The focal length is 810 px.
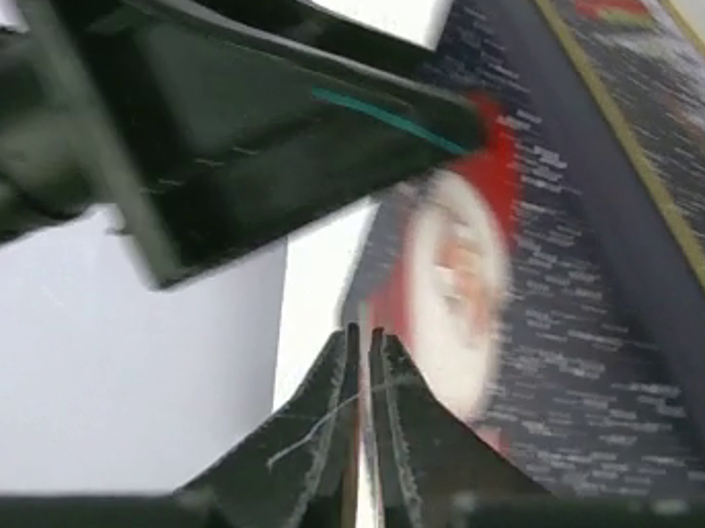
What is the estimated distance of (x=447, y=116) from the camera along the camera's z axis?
19.1 cm

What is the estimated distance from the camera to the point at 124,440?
842mm

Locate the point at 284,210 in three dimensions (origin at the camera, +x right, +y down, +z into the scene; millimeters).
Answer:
(-17, -13, 200)

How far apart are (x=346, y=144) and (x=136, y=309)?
24.65 inches

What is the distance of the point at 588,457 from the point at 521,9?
4.33 inches

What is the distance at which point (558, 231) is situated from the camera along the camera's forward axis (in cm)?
16.4

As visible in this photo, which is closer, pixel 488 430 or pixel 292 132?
pixel 488 430

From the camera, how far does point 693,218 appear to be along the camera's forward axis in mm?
154

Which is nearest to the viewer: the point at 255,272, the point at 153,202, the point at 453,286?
the point at 153,202

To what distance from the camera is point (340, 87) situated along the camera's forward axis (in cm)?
19.0

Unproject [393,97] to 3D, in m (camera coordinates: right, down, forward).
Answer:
(0.010, -0.040, 0.190)

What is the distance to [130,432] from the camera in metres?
0.839

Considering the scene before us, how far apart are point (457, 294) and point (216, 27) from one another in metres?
0.089

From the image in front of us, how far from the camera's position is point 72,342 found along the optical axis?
0.781 m

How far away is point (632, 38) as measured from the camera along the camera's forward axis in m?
0.201

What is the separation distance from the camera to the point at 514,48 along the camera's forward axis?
7.39 inches

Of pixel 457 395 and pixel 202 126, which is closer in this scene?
pixel 457 395

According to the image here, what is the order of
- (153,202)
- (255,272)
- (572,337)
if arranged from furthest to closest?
1. (255,272)
2. (153,202)
3. (572,337)

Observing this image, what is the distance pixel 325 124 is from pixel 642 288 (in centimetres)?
8.6

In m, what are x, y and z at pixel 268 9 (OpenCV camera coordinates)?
(-0.029, -0.087, 0.272)

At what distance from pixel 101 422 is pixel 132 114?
2.281 feet

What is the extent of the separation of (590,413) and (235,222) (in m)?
0.097

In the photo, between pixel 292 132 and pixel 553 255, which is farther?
pixel 292 132
